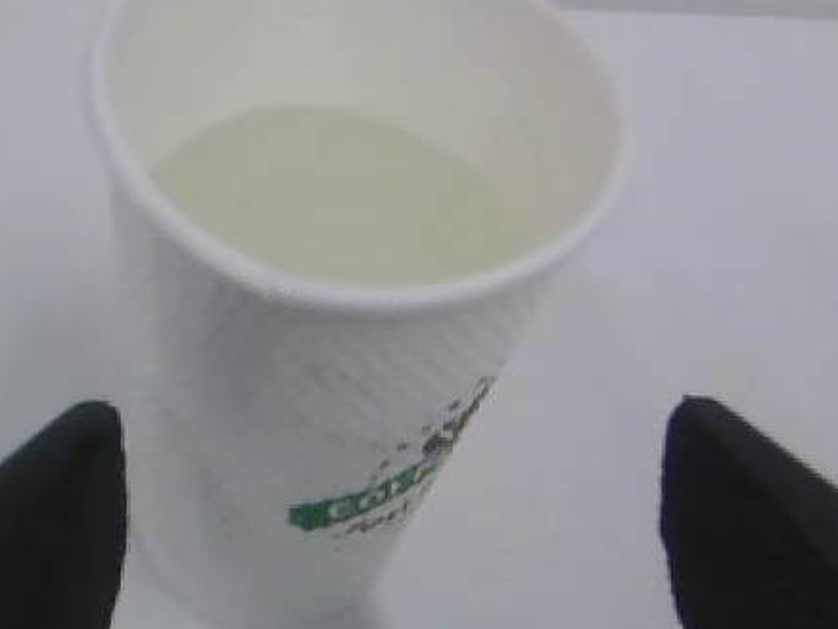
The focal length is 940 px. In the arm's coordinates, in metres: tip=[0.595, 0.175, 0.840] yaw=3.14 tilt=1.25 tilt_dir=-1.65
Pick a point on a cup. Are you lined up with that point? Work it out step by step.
Cup: at (340, 313)
Where the gripper would land if lowered straight down: (393, 470)
Gap right in the picture ≈ -0.013 m
Gap up in the picture ≈ 0.000 m
Picture right, in the arm's axes = (cos(yaw), sin(yaw)) = (cos(3.14), sin(3.14)) = (-1.000, 0.002)
Picture up, in the arm's axes = (-sin(yaw), cos(yaw)) = (-0.002, -1.000)
Move = gap right × picture right + gap up × picture up = -0.013 × (-1.000, 0.002) + 0.000 × (-0.002, -1.000) = (0.013, 0.000) m
Target = tip + move = (0.595, 0.175) + (0.013, 0.000) = (0.608, 0.175) m
Length of the move = √(0.013² + 0.000²) = 0.013 m
Lined up (within 0.02 m)? 0.013 < 0.02, so yes
